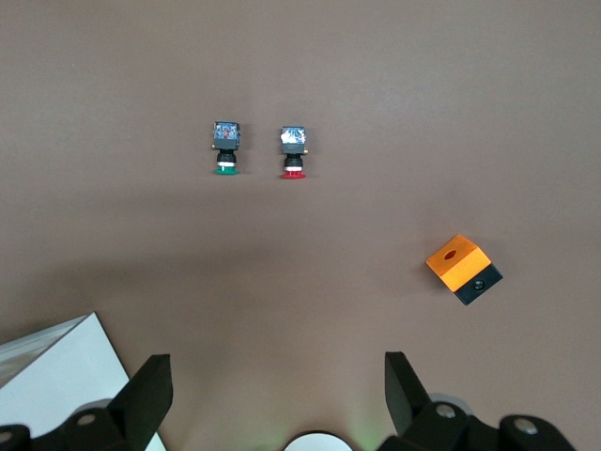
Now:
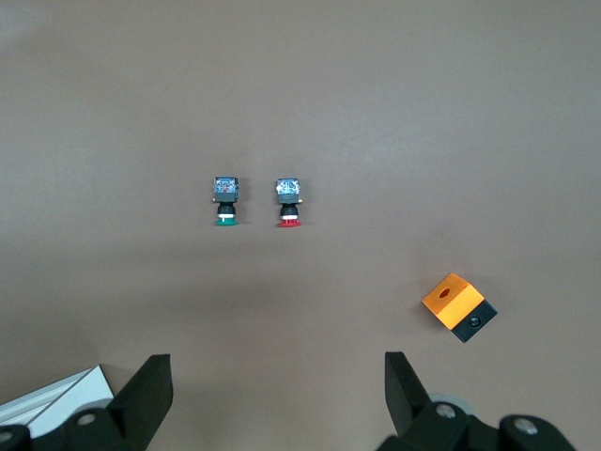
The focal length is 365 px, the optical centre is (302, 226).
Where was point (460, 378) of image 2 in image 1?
[456, 338]
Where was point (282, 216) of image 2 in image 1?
[285, 167]
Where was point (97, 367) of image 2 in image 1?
[92, 314]
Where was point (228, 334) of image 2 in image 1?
[226, 286]
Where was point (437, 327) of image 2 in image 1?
[439, 288]
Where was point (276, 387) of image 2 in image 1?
[273, 340]
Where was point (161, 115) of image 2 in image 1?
[156, 48]
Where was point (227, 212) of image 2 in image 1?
[227, 161]
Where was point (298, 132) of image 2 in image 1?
[306, 76]
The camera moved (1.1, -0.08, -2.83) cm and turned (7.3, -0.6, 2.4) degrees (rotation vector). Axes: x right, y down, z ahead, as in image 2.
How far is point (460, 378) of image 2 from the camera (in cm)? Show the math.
Match in image 1: (456, 338)
Lens distortion: small
With the camera's turn undone = (456, 338) rotated by (-7.3, 0.6, -2.4) degrees = (474, 385)
Disparity in x = 474 − 460 = 14 px
Pixels from centre = 474 − 302 = 172 px
Depth = (focal length × move right − pixels from centre × move ahead) ÷ disparity = (365 × 1.1 − 172 × (-2.83)) ÷ 14 = (401.5 − (-486.76)) ÷ 14 = 888.26 ÷ 14 = 63.4 cm
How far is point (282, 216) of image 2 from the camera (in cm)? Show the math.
Match in image 1: (285, 167)
Lens distortion: small
With the camera's turn undone = (285, 167) rotated by (-7.3, 0.6, -2.4) degrees = (288, 215)
Disparity in x = 288 − 282 = 6 px, too small to triangulate
Depth ≈ 59.2 cm
